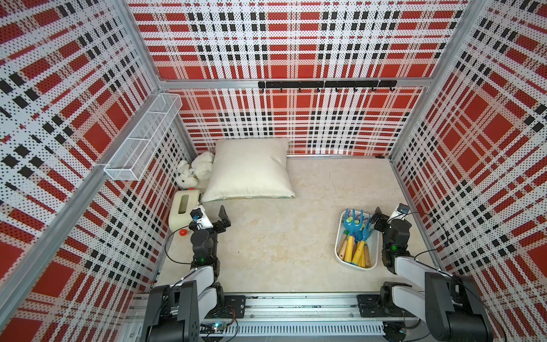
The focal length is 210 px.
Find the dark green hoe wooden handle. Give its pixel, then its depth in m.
(368, 263), 0.832 m
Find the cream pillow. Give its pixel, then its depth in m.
(241, 169), 1.025 m
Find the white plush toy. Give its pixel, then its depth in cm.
(188, 175), 105.0 cm
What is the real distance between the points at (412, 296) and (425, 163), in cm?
67.4
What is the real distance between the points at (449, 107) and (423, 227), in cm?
54.9
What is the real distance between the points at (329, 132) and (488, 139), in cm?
65.8
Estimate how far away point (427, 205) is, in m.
0.982
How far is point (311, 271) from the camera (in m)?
0.836
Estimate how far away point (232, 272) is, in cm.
83.9
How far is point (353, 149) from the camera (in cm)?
126.4
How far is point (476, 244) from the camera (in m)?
0.736
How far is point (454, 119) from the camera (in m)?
0.825
